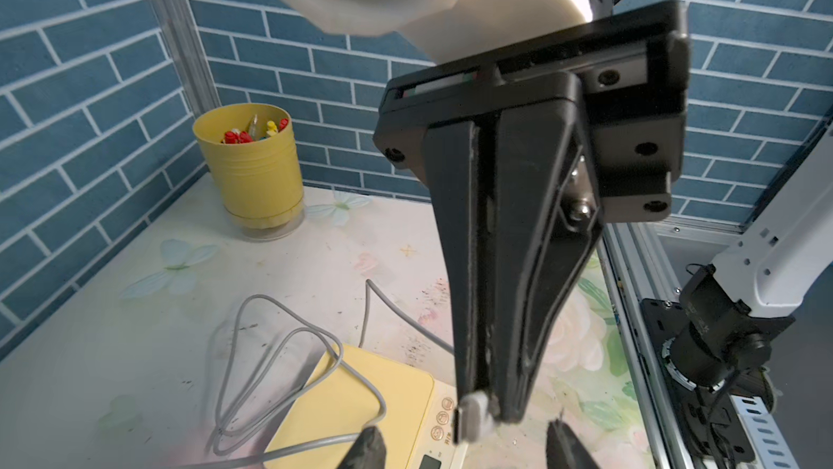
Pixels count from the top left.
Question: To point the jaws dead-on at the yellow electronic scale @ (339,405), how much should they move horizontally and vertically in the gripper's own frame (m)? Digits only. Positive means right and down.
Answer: (-0.122, 0.218)

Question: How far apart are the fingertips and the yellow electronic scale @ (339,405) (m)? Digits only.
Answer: 0.306

